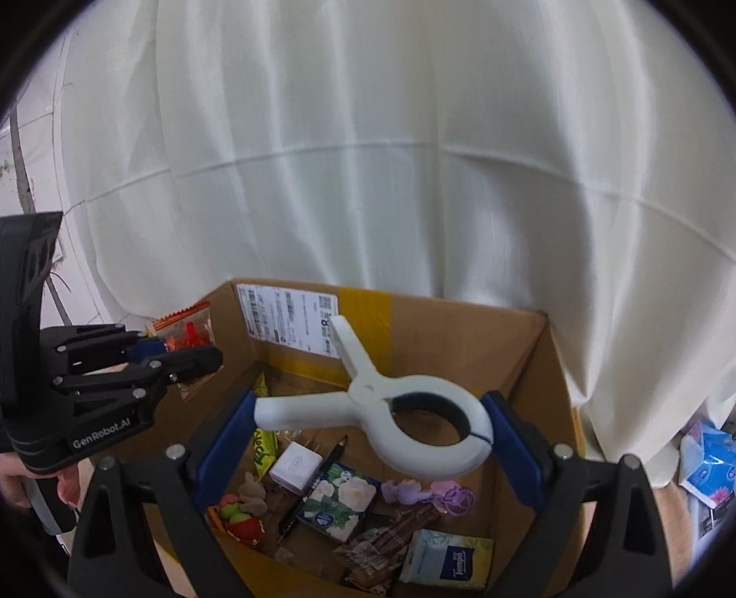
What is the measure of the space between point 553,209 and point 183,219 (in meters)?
0.338

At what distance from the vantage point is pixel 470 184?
0.157 meters

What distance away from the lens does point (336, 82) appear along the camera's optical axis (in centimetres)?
16.9

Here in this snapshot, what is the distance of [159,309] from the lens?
12.92 inches

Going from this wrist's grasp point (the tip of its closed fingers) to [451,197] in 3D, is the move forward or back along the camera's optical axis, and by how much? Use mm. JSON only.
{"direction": "forward", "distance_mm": 51}

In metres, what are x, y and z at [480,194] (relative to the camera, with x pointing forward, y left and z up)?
(0.159, -0.070, 0.074)

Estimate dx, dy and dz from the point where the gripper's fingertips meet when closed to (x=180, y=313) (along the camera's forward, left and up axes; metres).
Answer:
(0.012, 0.115, 0.035)

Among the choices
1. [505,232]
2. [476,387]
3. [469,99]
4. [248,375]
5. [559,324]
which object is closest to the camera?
[469,99]

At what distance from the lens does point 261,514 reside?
0.210 metres

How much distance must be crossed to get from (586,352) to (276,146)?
0.306 meters

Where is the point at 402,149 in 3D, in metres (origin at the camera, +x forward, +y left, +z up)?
(0.202, -0.026, 0.133)

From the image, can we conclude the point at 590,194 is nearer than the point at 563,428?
Yes

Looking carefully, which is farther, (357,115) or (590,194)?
(357,115)

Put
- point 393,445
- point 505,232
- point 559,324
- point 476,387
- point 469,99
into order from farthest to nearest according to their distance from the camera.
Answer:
point 476,387 → point 559,324 → point 505,232 → point 469,99 → point 393,445

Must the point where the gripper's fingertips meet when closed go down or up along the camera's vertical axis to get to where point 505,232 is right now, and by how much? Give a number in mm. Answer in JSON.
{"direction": "up", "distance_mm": 90}

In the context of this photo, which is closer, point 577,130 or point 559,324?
point 577,130

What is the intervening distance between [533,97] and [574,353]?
0.191 m

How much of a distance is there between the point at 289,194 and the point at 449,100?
0.514ft

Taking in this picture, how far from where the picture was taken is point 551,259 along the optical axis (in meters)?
0.155

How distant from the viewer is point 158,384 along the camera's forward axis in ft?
0.362

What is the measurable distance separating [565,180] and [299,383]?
0.347 meters

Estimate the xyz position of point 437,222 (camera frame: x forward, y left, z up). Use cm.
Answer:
(22.8, -5.8, 7.6)

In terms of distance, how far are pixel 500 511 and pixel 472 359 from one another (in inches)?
5.91

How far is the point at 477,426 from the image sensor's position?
0.091 metres

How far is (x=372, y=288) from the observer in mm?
277

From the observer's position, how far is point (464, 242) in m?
0.199

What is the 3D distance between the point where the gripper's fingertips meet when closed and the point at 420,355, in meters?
0.146
